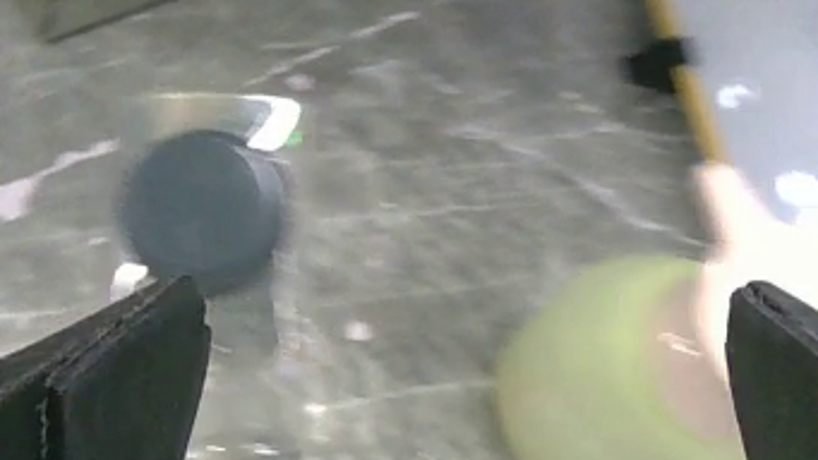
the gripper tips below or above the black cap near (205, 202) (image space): Below
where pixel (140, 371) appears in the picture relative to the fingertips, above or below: Below
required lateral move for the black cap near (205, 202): Left
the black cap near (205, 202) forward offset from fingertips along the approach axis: 1.6 in
